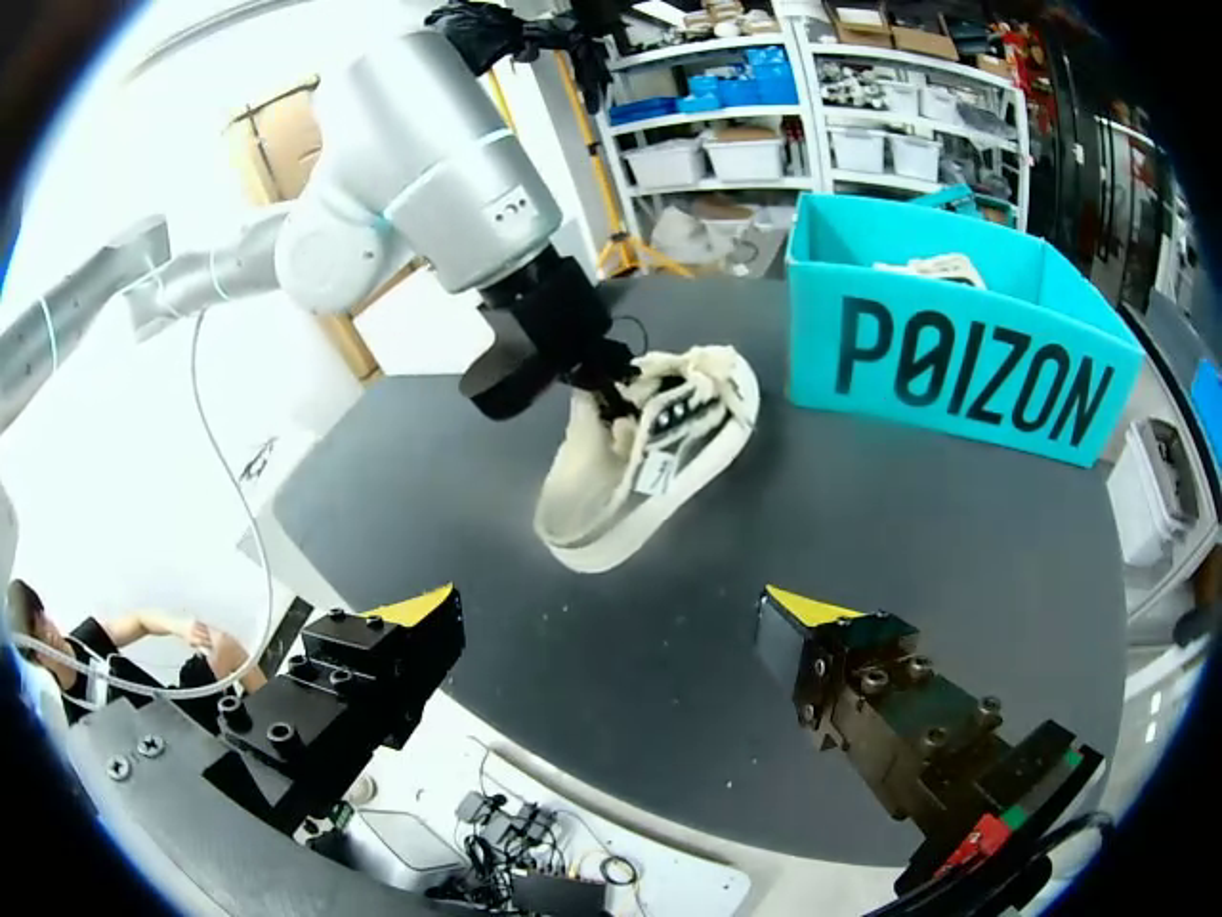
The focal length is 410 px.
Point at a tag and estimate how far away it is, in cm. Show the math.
Location: (659, 467)
Endpoints: (647, 496), (665, 451)
Apparent size = √((665 − 647)² + (496 − 451)²) = 48 px
True size ≈ 3.7 cm
Distance from the camera = focal length × true size ÷ apparent size = 410 × 3.7 ÷ 48 = 31.6 cm
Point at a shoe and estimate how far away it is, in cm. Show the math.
Location: (604, 491)
Endpoints: (537, 534), (734, 350)
Apparent size = √((734 − 537)² + (534 − 350)²) = 270 px
True size ≈ 22.5 cm
Distance from the camera = focal length × true size ÷ apparent size = 410 × 22.5 ÷ 270 = 34.2 cm
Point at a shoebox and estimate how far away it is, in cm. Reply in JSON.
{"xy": [948, 367], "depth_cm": 25.5}
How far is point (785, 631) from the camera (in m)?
0.09
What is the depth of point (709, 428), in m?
0.32
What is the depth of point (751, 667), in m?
0.23
